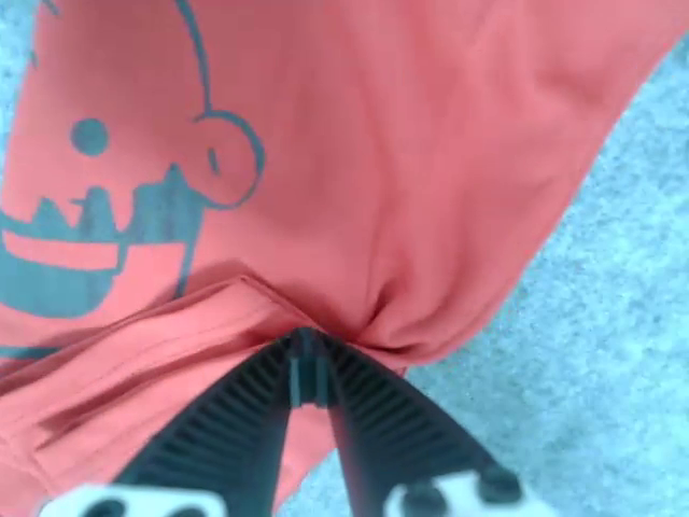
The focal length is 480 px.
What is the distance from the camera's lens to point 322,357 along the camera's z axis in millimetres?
118

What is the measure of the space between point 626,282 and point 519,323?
3.7cm

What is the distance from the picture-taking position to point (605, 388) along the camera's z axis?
0.587 ft

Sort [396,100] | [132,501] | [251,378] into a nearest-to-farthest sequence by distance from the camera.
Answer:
[132,501], [251,378], [396,100]

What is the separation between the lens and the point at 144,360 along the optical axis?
14.7 centimetres

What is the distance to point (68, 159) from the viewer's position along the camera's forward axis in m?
0.137

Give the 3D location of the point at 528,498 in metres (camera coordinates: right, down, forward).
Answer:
(0.028, 0.036, 0.073)

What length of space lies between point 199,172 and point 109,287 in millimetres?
44

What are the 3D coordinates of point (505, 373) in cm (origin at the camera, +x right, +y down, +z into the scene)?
(5.9, 4.1, 17.6)

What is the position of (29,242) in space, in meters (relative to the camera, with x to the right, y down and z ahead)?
(-0.092, -0.005, 0.143)

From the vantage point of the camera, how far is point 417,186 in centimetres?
13.4

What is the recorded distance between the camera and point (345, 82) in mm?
129

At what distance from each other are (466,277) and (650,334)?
8.0cm

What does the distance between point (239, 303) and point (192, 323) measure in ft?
0.051

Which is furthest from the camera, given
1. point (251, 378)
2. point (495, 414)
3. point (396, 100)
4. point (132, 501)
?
point (495, 414)

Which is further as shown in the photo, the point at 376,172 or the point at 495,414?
the point at 495,414

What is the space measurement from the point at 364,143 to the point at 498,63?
40mm

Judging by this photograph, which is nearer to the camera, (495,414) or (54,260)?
(54,260)

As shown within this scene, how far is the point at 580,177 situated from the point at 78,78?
140 millimetres

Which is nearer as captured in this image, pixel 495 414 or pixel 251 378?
pixel 251 378

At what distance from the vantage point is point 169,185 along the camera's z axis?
13.2 centimetres

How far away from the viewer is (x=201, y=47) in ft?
0.395

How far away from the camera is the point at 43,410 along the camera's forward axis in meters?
0.149
